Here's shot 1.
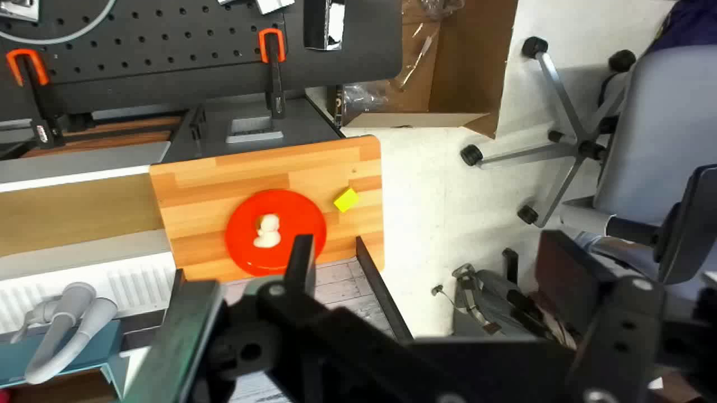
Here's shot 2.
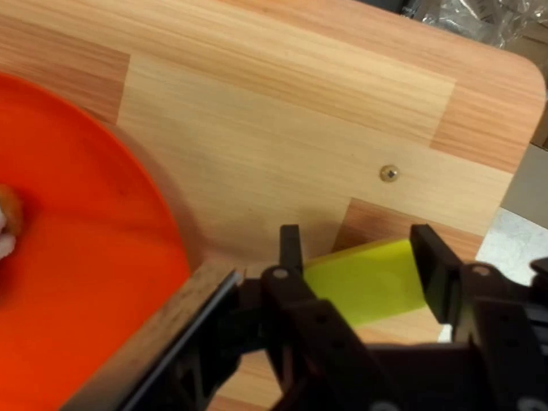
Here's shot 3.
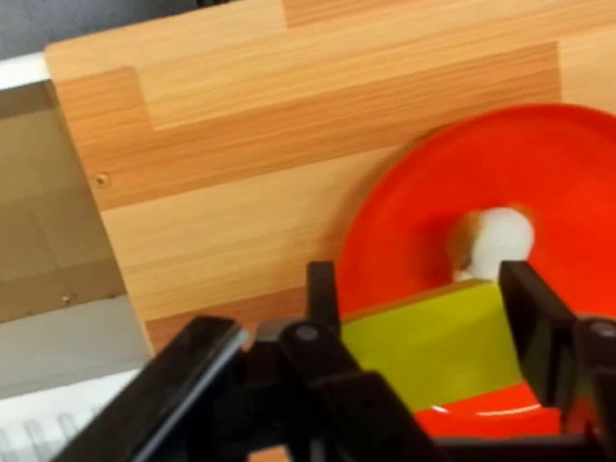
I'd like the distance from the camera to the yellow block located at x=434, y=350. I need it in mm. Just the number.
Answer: 158
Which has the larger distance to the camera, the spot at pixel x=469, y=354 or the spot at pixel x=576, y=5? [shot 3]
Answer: spot at pixel x=576, y=5
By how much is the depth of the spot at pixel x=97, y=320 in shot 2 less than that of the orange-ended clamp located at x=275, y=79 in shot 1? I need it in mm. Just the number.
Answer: 347
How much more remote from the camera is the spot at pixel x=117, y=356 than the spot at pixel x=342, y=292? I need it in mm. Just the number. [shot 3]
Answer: 57
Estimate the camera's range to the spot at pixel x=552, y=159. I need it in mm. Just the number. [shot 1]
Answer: 1463
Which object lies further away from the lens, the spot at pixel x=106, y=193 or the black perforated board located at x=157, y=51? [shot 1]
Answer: spot at pixel x=106, y=193
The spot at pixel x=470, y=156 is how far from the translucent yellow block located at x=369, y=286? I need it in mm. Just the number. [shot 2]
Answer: 76
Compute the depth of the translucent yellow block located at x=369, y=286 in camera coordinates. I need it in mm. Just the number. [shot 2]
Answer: 167
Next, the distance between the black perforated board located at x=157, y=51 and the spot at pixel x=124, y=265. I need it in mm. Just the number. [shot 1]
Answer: 413
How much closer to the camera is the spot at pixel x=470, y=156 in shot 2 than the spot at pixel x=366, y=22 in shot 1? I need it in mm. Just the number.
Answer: 381
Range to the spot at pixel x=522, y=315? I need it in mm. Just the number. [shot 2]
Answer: 95
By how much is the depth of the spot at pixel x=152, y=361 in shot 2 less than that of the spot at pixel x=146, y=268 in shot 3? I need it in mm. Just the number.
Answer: 216
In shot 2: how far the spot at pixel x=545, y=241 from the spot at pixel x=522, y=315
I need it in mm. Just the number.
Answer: 739
